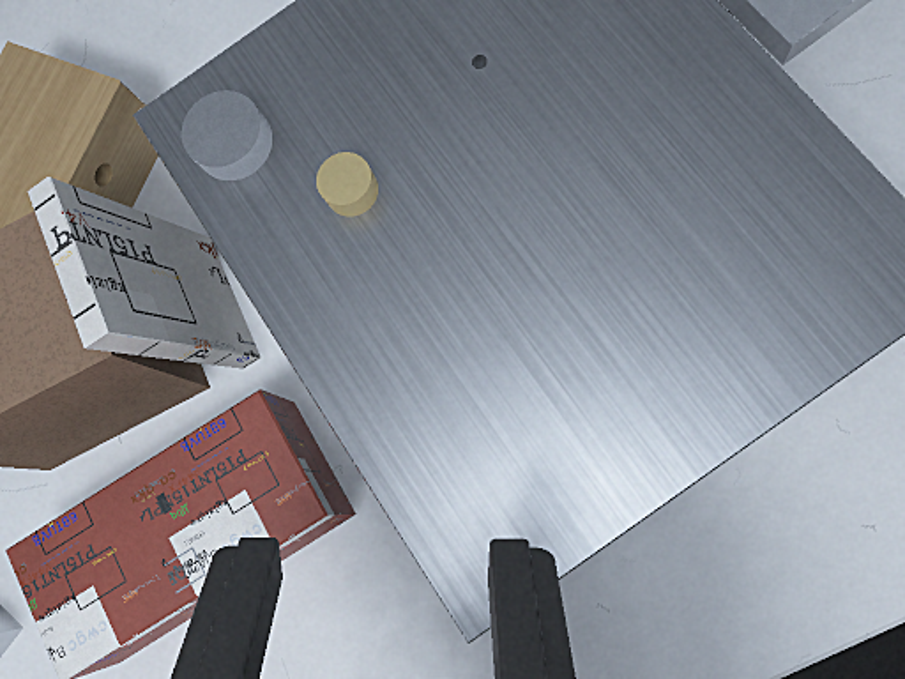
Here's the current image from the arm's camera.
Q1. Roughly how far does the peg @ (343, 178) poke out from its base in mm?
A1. 9 millimeters

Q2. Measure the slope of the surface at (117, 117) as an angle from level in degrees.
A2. 90°

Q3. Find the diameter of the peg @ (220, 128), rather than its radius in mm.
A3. 24 millimeters

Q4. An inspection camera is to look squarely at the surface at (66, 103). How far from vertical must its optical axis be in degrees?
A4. 0°

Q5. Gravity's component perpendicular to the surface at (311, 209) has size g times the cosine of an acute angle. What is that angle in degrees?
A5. 0°

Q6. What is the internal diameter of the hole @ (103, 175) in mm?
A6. 9 millimeters

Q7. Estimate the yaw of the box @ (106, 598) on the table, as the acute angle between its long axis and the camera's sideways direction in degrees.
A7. 31°

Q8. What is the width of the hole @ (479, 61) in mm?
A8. 5 millimeters

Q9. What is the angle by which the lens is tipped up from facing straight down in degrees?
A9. 15°

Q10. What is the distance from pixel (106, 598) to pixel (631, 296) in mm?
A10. 189 millimeters

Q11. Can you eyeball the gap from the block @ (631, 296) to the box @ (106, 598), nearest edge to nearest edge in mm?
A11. 20 millimeters

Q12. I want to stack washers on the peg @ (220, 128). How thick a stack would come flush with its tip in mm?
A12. 10 millimeters

